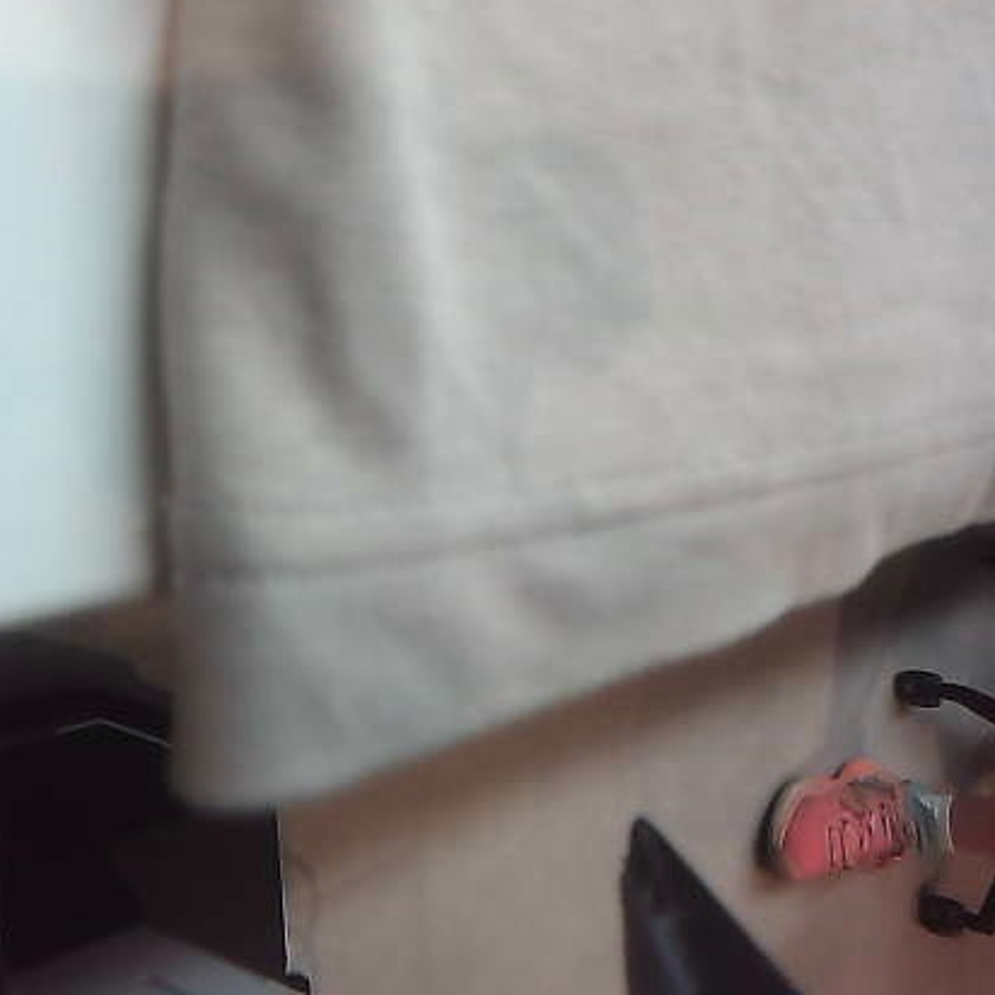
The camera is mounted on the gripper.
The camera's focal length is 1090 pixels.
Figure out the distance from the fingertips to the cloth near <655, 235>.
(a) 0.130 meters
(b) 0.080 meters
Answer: (b)
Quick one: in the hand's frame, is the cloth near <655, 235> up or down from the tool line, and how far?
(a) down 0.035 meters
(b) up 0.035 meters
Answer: (b)
